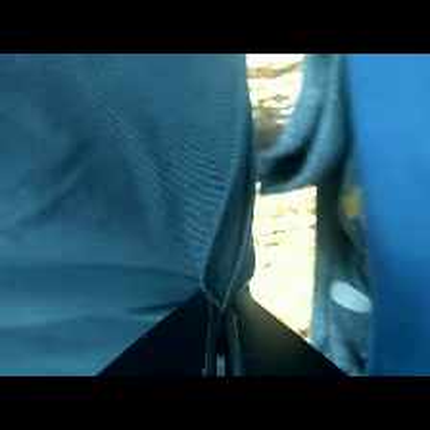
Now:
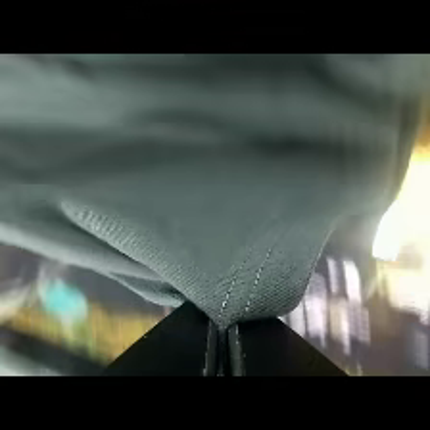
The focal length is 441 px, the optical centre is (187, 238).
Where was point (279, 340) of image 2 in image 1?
on the gripper
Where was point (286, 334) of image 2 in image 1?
on the gripper
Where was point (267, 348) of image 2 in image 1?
on the gripper
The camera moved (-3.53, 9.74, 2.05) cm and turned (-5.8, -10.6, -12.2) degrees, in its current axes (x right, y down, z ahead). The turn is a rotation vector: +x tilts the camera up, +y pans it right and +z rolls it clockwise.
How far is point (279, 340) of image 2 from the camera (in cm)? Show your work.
In image 1: it moves with the camera, so can't triangulate
Estimated depth ≈ 12.1 cm
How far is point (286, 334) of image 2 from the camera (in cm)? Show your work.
In image 1: it moves with the camera, so can't triangulate
Estimated depth ≈ 12.7 cm
